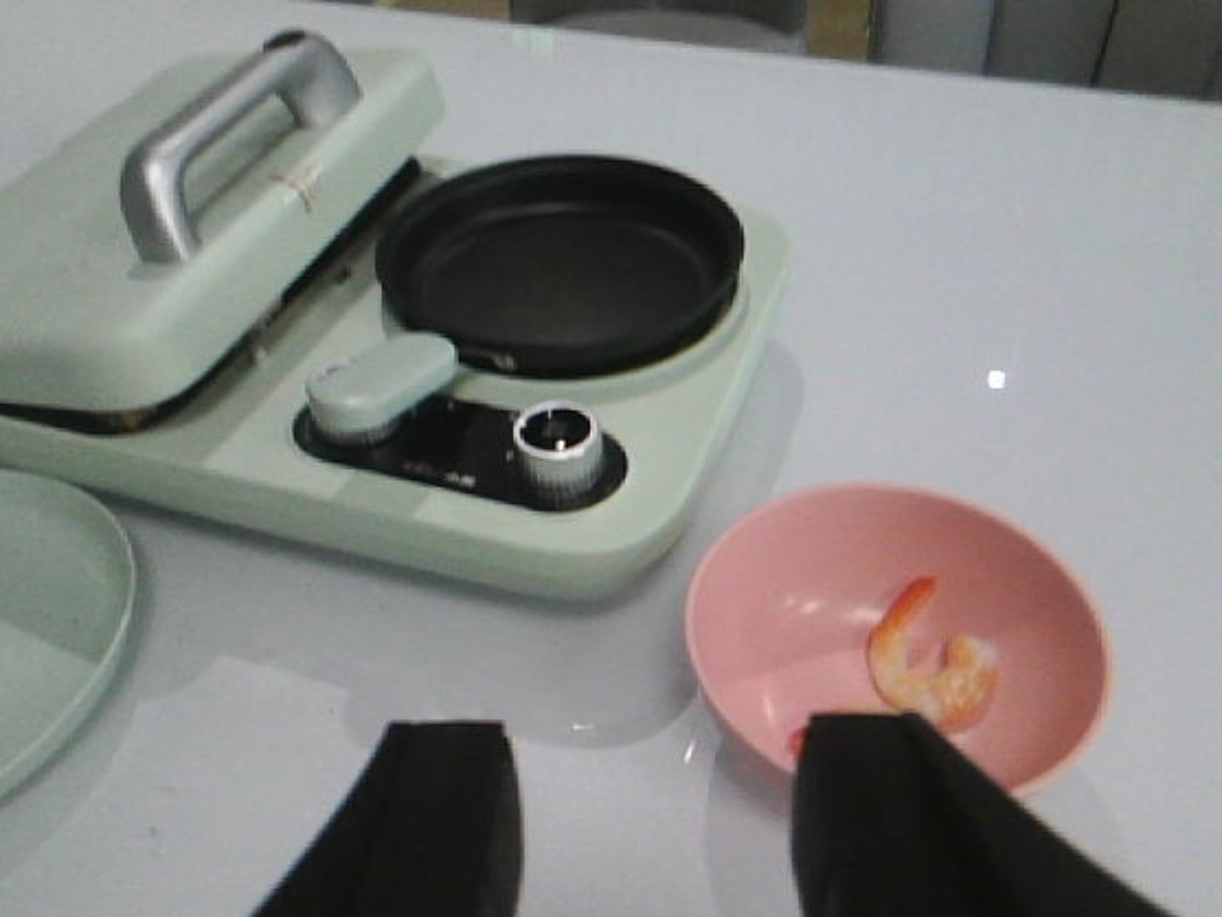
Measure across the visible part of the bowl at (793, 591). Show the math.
Actual size ≈ 13.3 cm
Opposite edges: (688, 614), (1107, 654)
Size in the image = √((1107 − 688)² + (654 − 614)²) = 421 px
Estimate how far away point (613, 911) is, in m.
0.342
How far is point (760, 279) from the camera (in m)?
0.491
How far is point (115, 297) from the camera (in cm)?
39.6
